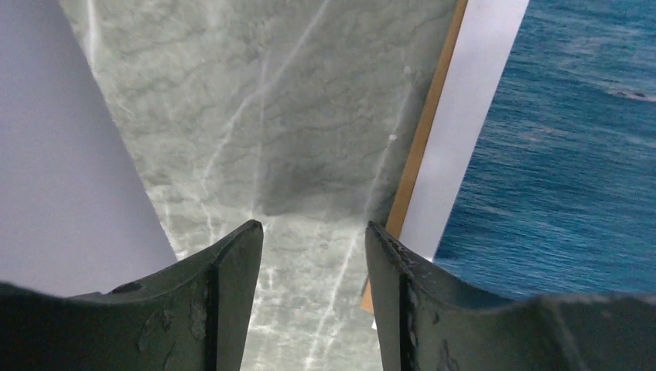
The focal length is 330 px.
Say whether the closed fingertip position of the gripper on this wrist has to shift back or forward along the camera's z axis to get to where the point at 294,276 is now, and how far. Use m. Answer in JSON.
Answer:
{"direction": "forward", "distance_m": 0.028}

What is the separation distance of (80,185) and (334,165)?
0.395ft

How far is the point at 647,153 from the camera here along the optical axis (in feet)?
0.363

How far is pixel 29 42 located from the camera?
0.138 meters

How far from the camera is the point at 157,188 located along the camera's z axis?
0.549 ft

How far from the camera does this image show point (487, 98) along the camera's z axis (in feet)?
0.376

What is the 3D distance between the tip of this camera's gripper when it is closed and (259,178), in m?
0.033

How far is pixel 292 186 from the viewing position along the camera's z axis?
0.150 metres

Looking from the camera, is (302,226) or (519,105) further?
(302,226)

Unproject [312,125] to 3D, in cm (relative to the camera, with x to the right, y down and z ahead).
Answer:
(-0.6, -2.5, 13.4)

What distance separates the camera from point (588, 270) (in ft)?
0.444

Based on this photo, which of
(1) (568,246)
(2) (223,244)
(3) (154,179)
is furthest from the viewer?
(3) (154,179)

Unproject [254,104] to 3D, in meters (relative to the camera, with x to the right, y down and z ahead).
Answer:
(-0.029, -0.034, 0.135)

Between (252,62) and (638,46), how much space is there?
0.407 ft

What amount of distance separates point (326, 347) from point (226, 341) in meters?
0.119

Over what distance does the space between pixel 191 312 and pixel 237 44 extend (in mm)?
97

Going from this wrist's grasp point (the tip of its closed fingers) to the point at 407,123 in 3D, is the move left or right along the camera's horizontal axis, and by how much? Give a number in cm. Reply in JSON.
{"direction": "right", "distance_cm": 3.6}

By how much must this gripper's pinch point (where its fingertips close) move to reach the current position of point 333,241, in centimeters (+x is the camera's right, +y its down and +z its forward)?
(0.9, 0.8, 1.1)

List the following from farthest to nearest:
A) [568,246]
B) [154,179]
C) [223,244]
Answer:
1. [154,179]
2. [568,246]
3. [223,244]

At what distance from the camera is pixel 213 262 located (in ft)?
0.307

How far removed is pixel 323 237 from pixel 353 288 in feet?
0.113

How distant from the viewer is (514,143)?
0.119 meters

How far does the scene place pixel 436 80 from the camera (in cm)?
11.6

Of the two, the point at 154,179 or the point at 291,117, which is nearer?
the point at 291,117

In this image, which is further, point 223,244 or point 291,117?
point 291,117

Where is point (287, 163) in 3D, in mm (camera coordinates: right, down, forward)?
(-17, -11, 145)

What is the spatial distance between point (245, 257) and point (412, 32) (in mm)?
97
